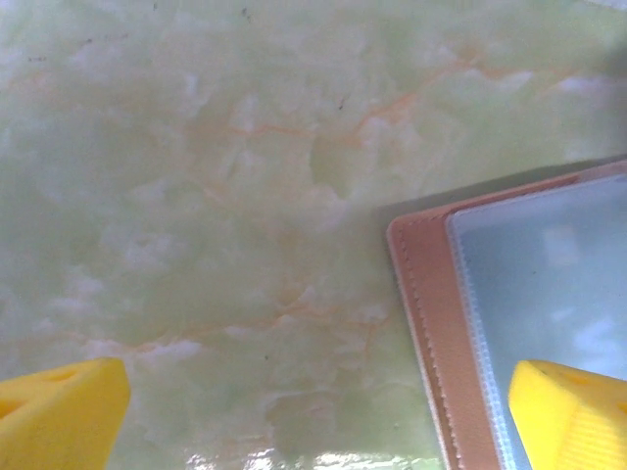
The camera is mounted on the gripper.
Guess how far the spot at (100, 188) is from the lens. 11.9 centimeters
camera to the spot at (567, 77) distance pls 12.2 centimeters
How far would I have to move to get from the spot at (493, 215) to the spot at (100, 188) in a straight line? 11.9 centimeters
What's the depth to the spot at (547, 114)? 12.1 centimeters
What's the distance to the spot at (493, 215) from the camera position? 11.0 centimeters
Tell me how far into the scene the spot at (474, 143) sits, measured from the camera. 12.0 centimeters
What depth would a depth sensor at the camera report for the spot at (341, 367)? 11.6 centimeters
